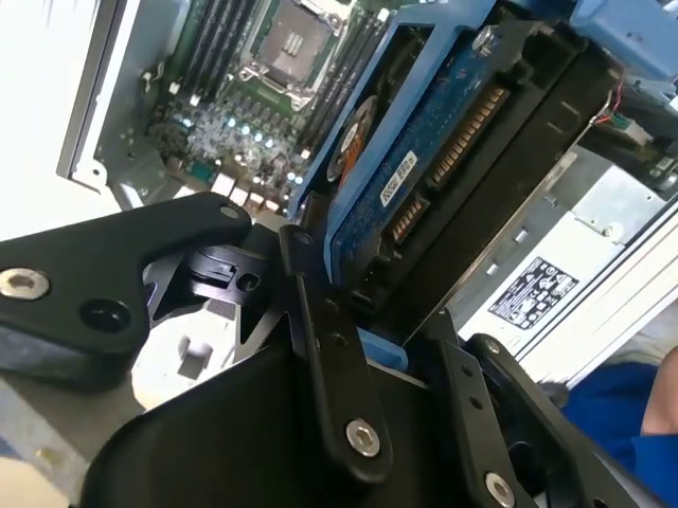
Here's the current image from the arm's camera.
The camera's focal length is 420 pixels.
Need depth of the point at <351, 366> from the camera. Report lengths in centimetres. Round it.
~8 centimetres
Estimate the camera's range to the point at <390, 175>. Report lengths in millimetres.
~117 millimetres
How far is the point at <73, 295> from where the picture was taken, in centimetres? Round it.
~7 centimetres
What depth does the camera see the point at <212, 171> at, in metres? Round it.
~0.44 metres
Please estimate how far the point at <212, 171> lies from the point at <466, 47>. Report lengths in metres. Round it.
~0.38 metres
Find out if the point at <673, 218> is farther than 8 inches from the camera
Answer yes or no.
yes
